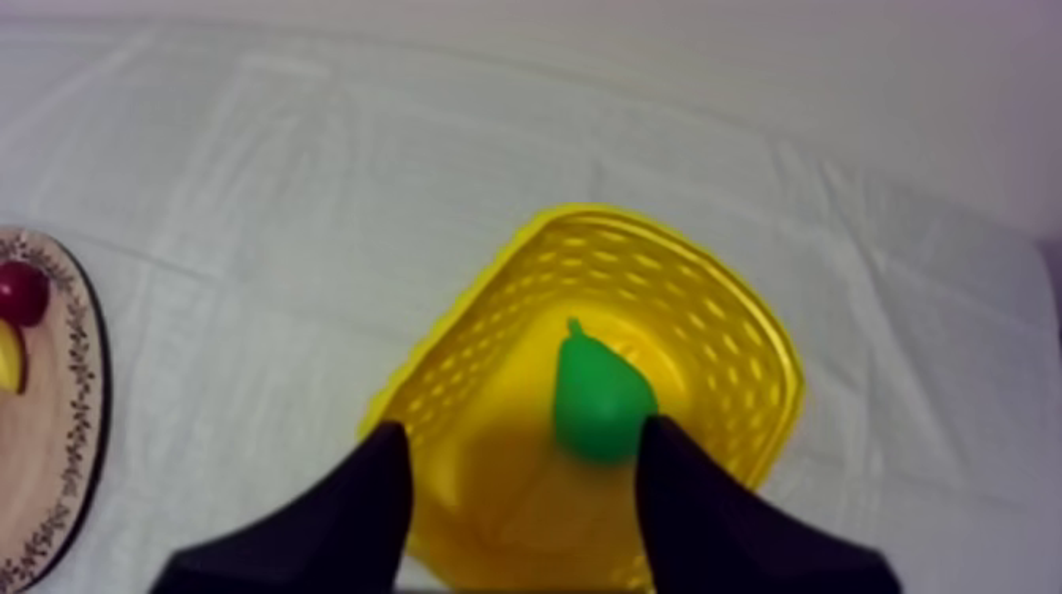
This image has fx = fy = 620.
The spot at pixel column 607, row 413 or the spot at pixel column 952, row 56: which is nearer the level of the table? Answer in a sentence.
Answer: The one that's lower is the spot at pixel column 607, row 413.
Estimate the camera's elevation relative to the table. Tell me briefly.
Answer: The lens's height over the table is 375 millimeters.
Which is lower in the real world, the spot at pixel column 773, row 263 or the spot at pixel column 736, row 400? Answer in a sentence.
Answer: Of the spot at pixel column 773, row 263 and the spot at pixel column 736, row 400, the spot at pixel column 773, row 263 is lower.
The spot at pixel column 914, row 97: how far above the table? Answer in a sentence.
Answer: Measured up from the table, the spot at pixel column 914, row 97 is at 82 millimeters.
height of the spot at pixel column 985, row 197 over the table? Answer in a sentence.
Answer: The spot at pixel column 985, row 197 is 18 millimeters above the table.
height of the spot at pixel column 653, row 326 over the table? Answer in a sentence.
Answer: Relative to the table, the height of the spot at pixel column 653, row 326 is 15 millimeters.
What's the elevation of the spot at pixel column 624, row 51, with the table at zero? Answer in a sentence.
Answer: The spot at pixel column 624, row 51 is 28 millimeters above the table.
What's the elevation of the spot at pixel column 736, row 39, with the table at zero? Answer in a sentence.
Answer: The spot at pixel column 736, row 39 is 67 millimeters above the table.
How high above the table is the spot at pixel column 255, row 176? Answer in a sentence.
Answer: The spot at pixel column 255, row 176 is 0 millimeters above the table.
